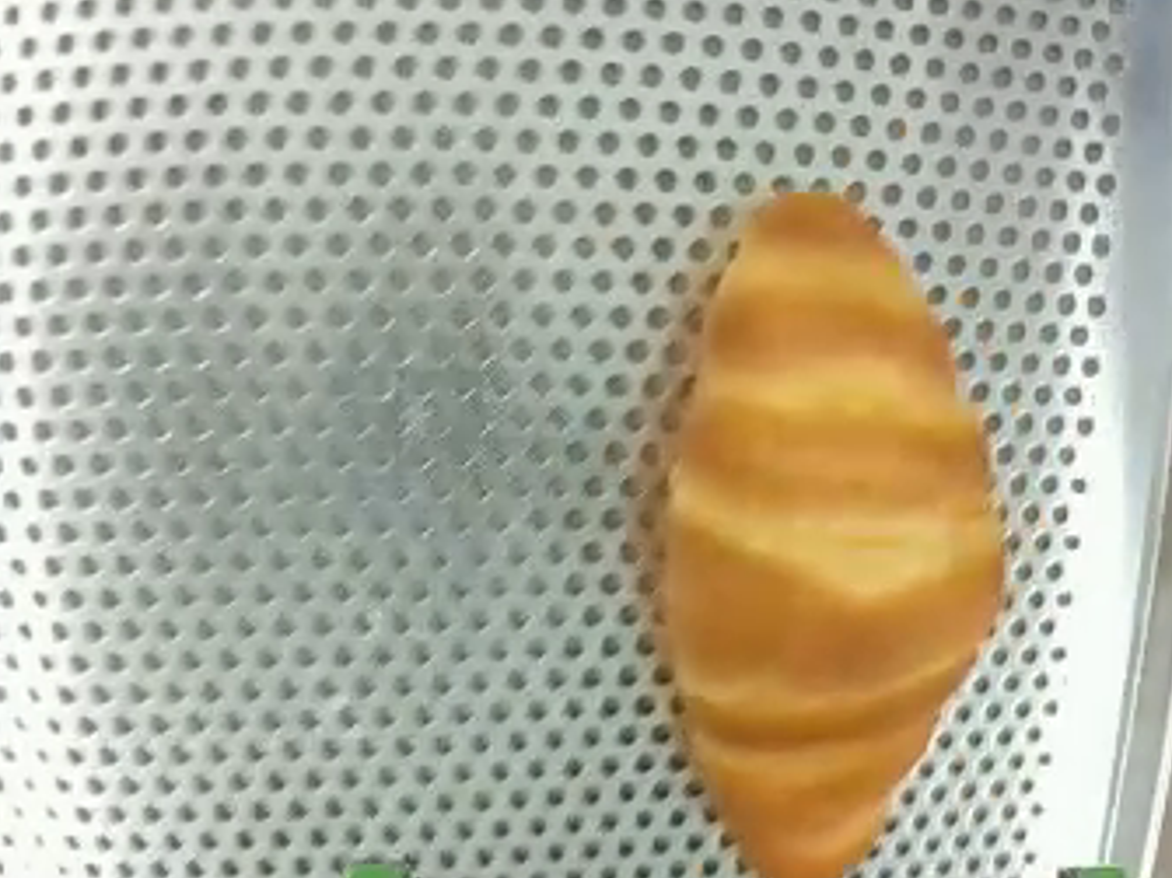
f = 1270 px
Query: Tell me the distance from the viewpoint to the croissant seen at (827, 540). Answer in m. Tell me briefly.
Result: Looks like 0.226 m.
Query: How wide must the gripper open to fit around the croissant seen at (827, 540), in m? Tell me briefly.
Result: 0.068 m
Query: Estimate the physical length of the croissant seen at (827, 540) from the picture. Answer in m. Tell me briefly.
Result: Maybe 0.140 m.
